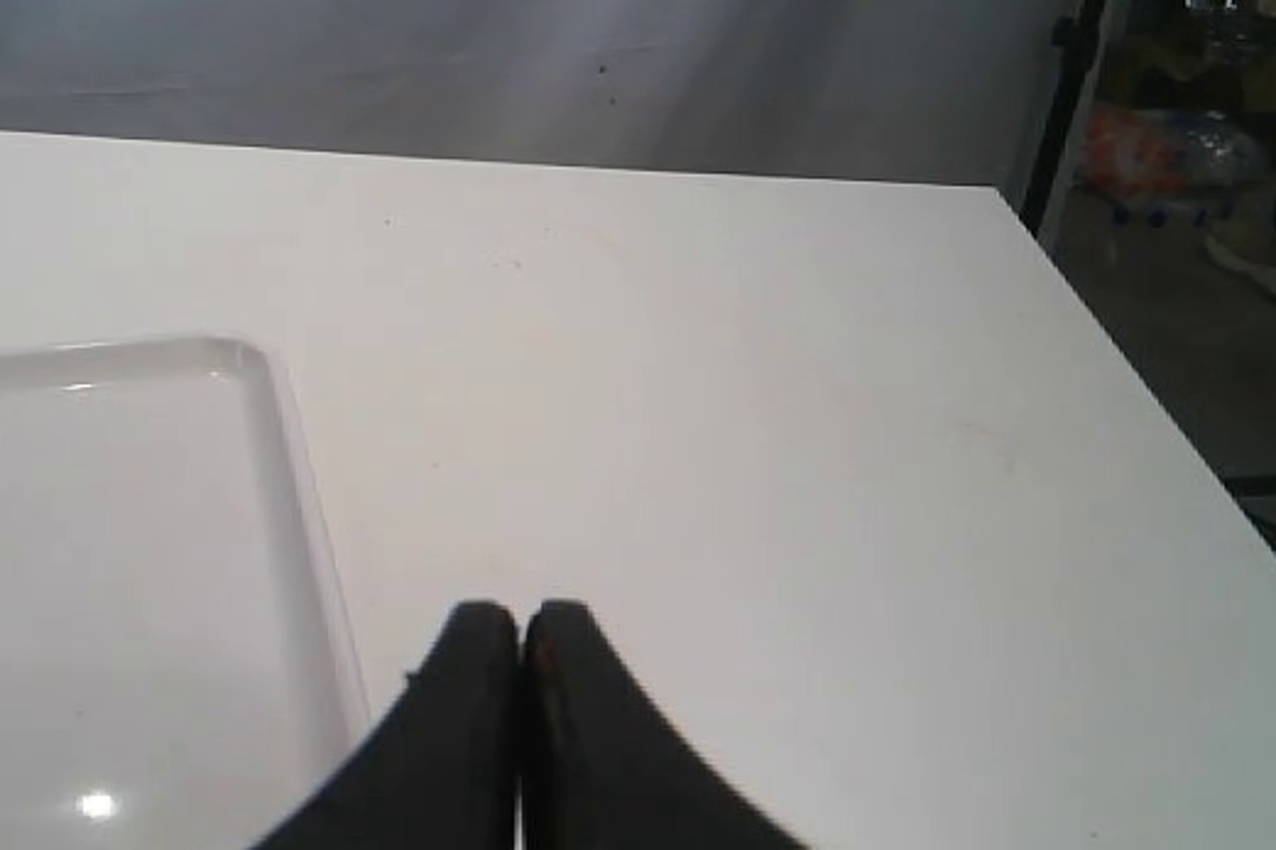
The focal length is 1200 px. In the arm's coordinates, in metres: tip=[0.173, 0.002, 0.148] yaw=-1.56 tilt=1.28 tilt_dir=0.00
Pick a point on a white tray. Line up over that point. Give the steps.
White tray: pixel (37, 665)
Spot straight below the gripper: below the picture
Offset right in the picture: about -0.125 m
Offset up in the picture: about 0.163 m
Picture right, in the arm's axes = (cos(yaw), sin(yaw)) = (cos(-1.56), sin(-1.56)) = (0.011, -1.000)
Picture up, in the arm's axes = (-sin(yaw), cos(yaw)) = (1.000, 0.011)
Move = offset right * picture right + offset up * picture up = -0.125 * (0.011, -1.000) + 0.163 * (1.000, 0.011) = (0.162, 0.127) m
Goal = tip + move = (0.173, 0.002) + (0.162, 0.127) = (0.335, 0.129) m
Length of the move = sqrt(0.162^2 + 0.127^2) = 0.206 m
Lined up already (within 0.02 m)? 0.206 >= 0.02, so no
